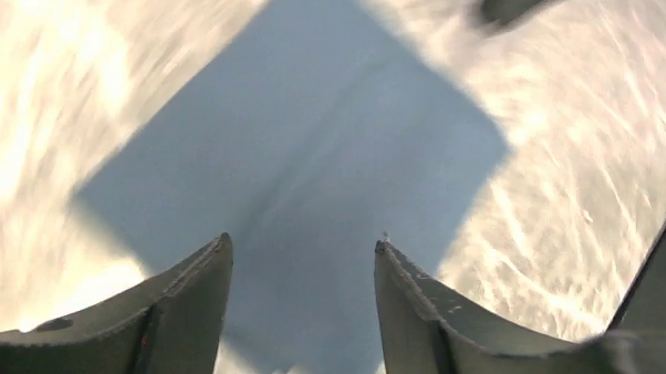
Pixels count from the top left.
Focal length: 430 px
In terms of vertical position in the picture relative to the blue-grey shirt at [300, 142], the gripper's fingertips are further down.
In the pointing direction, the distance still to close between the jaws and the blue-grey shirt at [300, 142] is 14 centimeters.
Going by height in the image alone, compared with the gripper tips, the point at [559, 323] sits lower.
